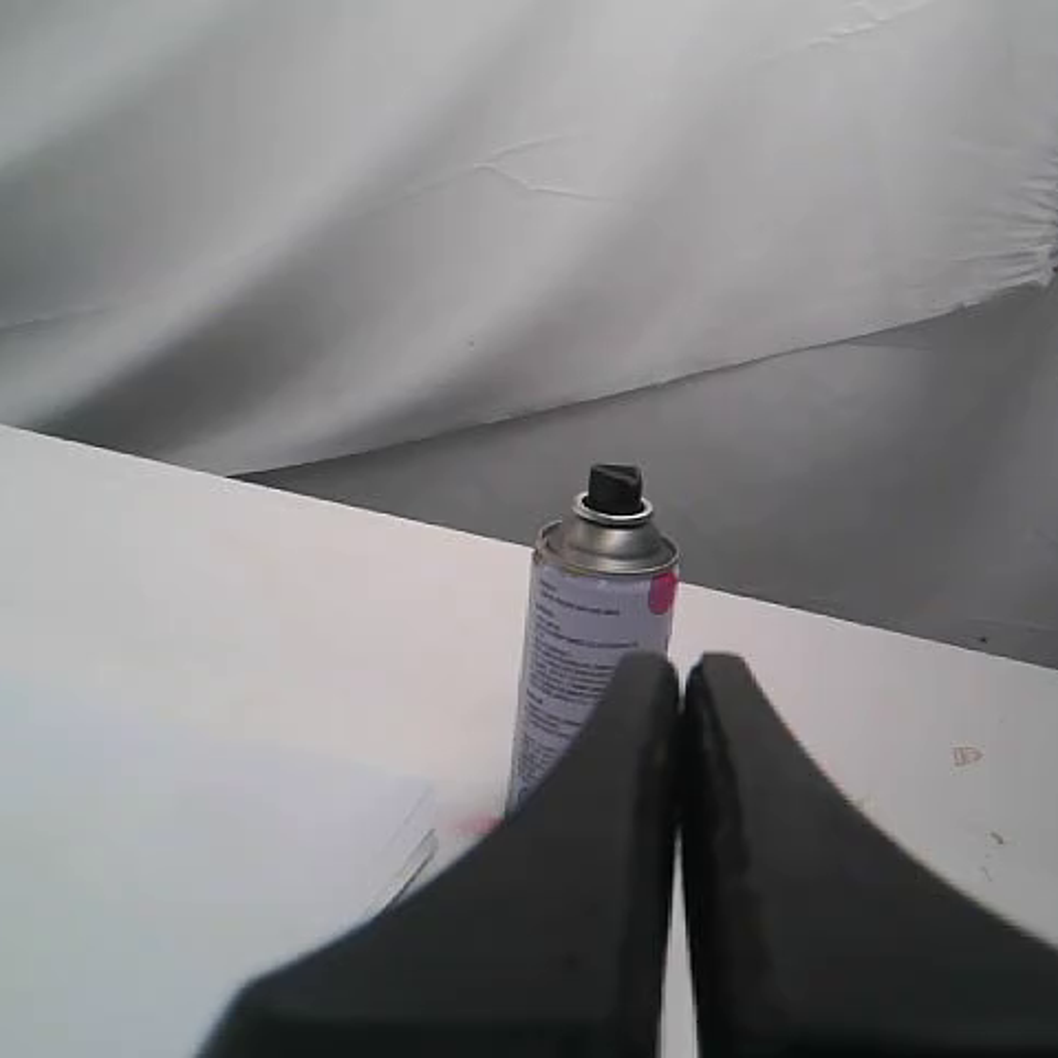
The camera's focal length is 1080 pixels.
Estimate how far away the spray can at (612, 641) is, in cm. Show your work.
Real size ≈ 5.7 cm
Edges: (525, 633), (666, 647)
Size in the image = √((666 - 525)² + (647 - 633)²) = 142 px
Depth = focal length · real size / size in the image = 1080 · 5.7 / 142 = 43.4 cm
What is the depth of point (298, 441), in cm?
104.6
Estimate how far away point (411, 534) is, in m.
0.76
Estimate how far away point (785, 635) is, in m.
0.68
